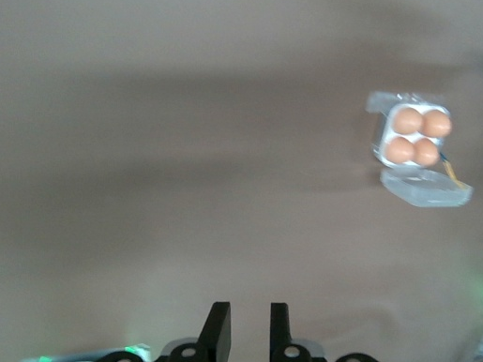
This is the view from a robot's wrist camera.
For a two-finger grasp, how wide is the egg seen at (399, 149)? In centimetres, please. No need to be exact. 4 centimetres
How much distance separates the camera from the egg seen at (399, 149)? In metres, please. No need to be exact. 0.53 metres
